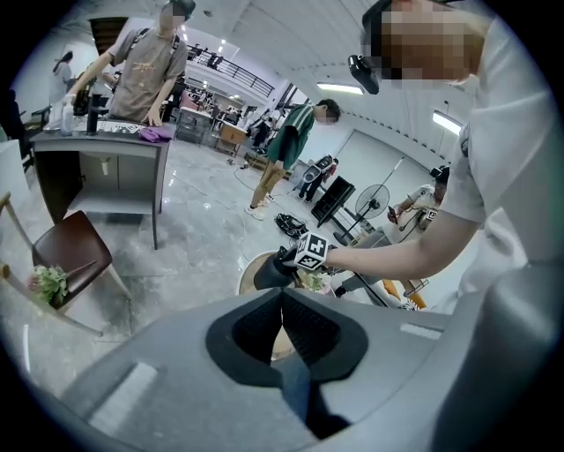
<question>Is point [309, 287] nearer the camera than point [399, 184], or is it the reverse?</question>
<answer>Point [309, 287] is nearer.</answer>
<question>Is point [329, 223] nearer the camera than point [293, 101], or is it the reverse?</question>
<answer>Point [329, 223] is nearer.</answer>
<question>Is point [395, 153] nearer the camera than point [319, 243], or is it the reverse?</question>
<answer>Point [319, 243] is nearer.</answer>
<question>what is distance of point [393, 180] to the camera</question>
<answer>9.1 feet, roughly.</answer>
